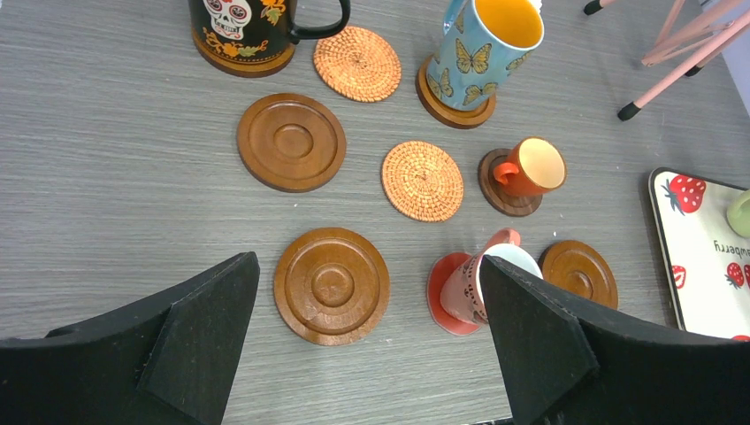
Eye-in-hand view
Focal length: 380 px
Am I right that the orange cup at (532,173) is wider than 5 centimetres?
Yes
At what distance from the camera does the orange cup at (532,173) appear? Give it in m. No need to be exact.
0.41 metres
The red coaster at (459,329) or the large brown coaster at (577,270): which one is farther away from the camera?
The large brown coaster
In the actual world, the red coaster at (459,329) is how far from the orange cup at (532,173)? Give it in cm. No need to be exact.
18 centimetres
